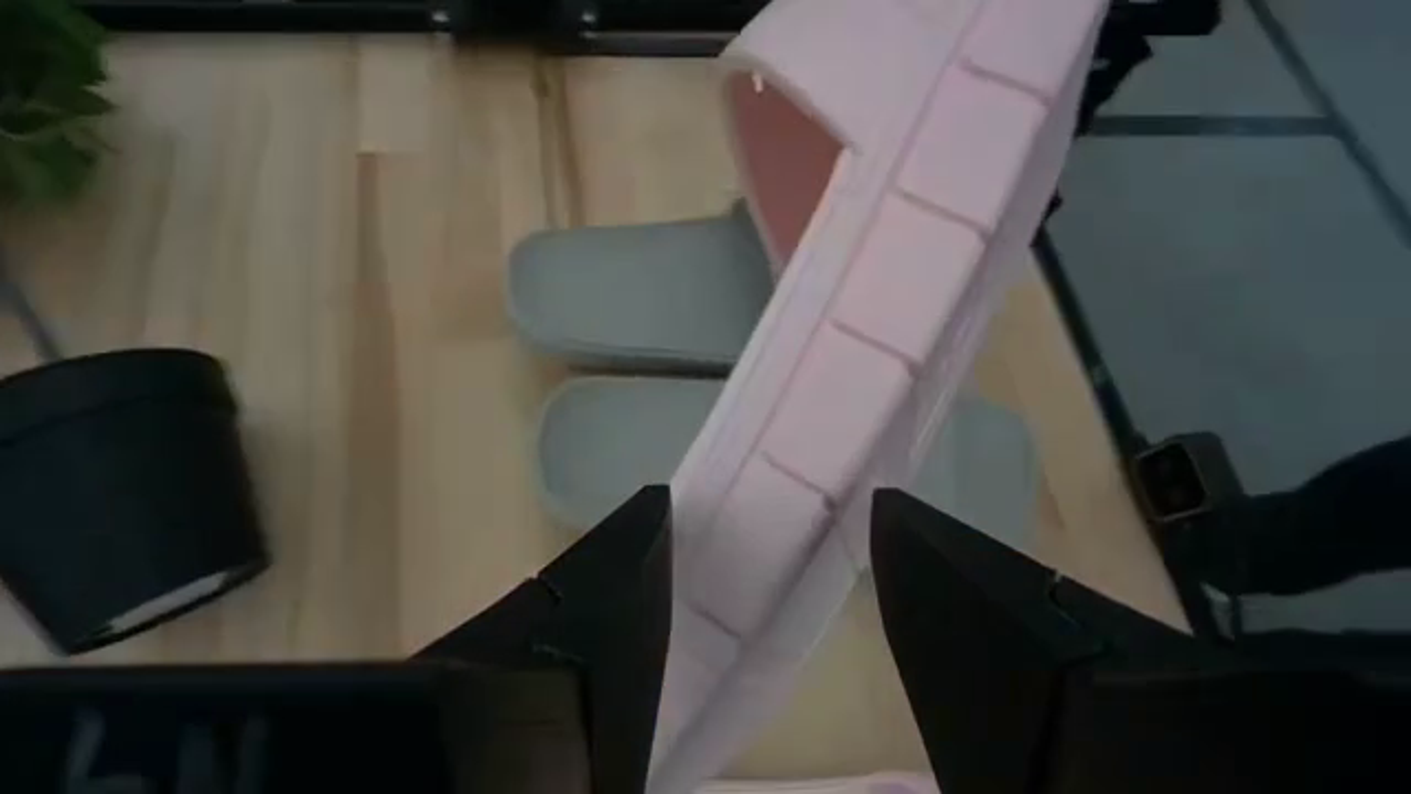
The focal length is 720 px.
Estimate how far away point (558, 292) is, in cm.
37.2
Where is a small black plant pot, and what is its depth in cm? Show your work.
Position in the image: (128, 517)
Edges: (90, 357), (147, 626)
Span in the image = sqrt((147 - 90)^2 + (626 - 357)^2) = 275 px
True span ≈ 11.6 cm
Depth = focal length * true span / span in the image = 720 * 11.6 / 275 = 30.4 cm
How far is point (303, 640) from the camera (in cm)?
35.6
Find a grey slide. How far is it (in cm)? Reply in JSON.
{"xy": [620, 426], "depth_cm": 34.8}
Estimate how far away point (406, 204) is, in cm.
47.1
